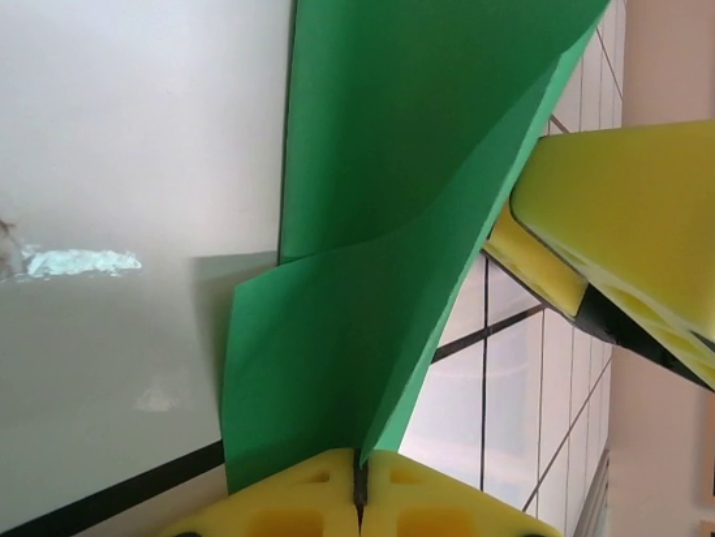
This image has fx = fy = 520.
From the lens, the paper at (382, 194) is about 8.9 cm away.
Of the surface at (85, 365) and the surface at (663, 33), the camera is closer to the surface at (85, 365).
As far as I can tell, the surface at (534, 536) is 6.2 cm from the camera.
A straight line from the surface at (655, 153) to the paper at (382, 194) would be 4.4 cm long.
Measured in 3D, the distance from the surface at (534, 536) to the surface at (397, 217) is 5.1 cm.
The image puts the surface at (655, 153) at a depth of 8.3 cm.
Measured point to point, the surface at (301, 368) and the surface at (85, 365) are 3.6 cm apart.
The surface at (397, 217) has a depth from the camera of 8.8 cm.
